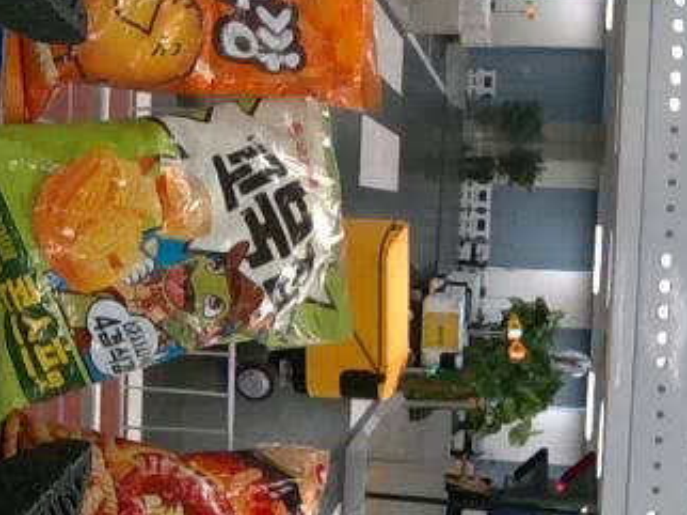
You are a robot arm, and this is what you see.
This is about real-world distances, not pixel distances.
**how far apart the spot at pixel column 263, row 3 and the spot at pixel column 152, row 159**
About 4.2 inches.

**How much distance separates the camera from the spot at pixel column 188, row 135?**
About 19.5 inches.

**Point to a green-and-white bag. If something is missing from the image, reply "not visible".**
column 152, row 244

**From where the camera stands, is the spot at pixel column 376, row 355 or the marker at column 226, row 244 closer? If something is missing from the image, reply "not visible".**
not visible

